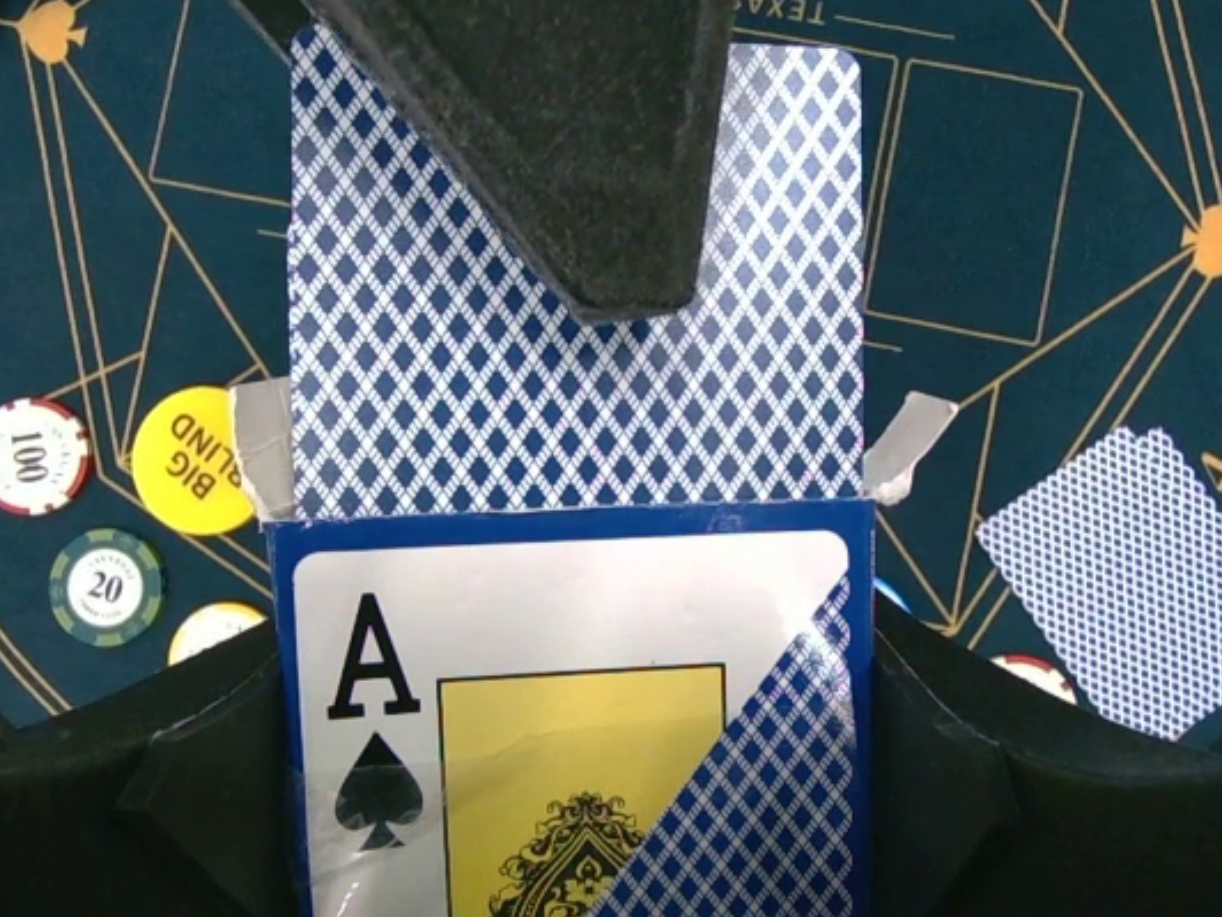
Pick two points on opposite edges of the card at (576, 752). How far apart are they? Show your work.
Actual span ≈ 5.9 cm
Edges: (299, 764), (854, 740)
Apparent span = √((854 - 299)² + (764 - 740)²) = 556 px
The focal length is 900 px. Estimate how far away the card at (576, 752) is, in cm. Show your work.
Distance from the camera = focal length · actual span / apparent span = 900 · 5.9 / 556 = 9.6 cm
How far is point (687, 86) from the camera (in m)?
0.076
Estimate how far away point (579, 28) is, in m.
0.071
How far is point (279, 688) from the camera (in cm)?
9.4
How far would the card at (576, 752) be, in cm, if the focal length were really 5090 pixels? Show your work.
Distance from the camera = focal length · actual span / apparent span = 5090 · 5.9 / 556 = 54.0 cm
